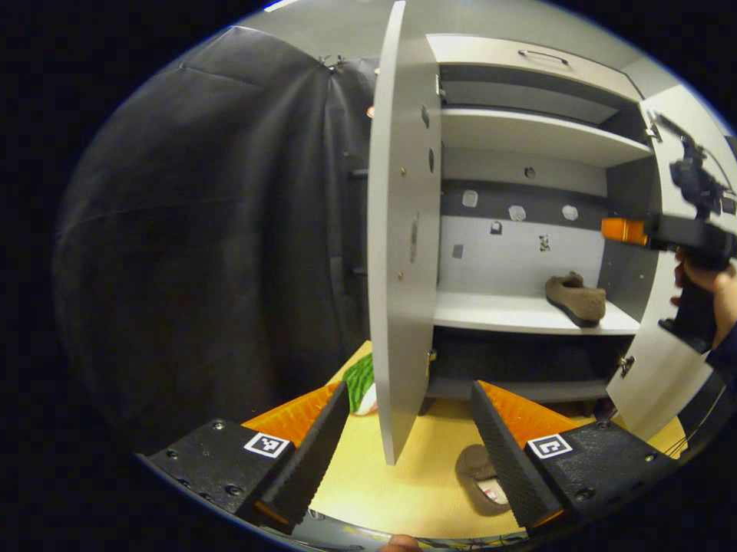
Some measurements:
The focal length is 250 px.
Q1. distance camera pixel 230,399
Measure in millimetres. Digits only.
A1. 450

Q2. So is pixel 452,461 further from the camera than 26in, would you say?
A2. No.

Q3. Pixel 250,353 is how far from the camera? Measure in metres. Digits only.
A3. 0.527

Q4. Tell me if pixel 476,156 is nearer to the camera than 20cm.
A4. No.

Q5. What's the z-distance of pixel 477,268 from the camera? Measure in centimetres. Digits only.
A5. 57.1

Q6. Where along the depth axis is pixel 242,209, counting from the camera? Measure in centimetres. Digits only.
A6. 49.9

